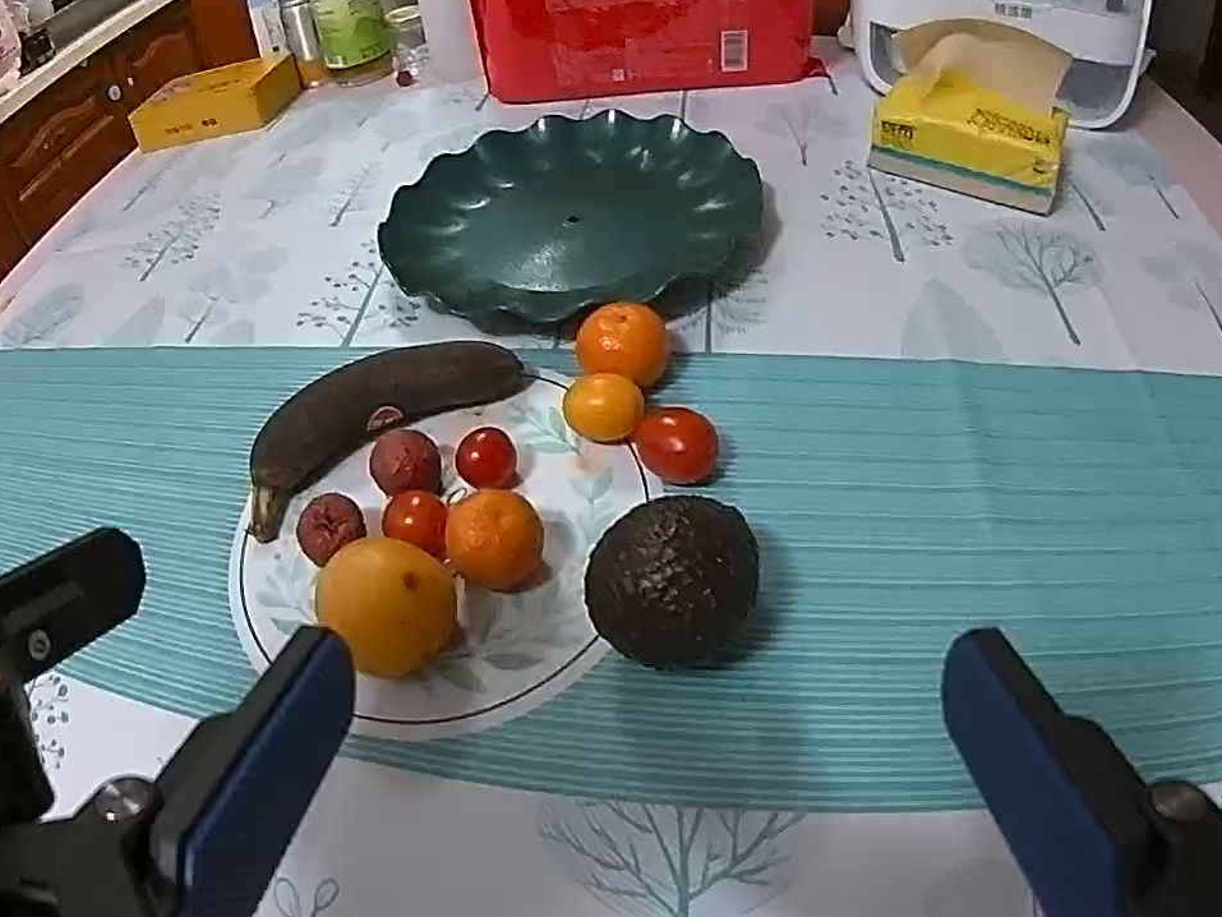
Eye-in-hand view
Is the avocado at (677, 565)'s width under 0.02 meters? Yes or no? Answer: No
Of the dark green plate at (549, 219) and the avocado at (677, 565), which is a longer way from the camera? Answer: The dark green plate
